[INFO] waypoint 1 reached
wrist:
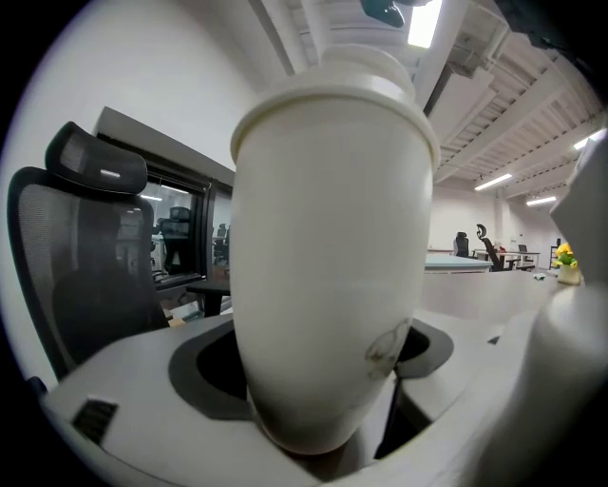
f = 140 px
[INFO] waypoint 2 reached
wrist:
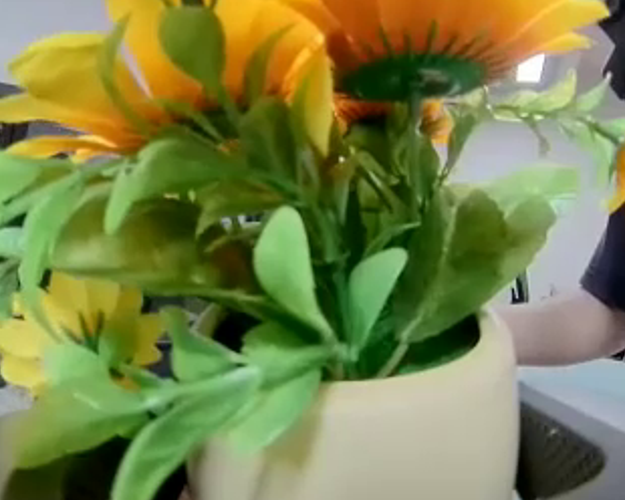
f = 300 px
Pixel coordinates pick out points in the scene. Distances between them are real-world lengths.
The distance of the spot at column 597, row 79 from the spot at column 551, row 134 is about eighty-four centimetres.
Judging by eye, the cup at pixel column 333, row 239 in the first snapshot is four centimetres from the camera.
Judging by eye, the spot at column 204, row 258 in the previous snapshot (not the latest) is one hundred one centimetres from the camera.
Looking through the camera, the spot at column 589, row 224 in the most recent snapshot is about two hundred twenty-eight centimetres away.
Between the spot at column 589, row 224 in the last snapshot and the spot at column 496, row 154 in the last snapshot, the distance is one hundred twenty centimetres.
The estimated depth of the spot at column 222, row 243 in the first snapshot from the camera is one hundred twenty-five centimetres.
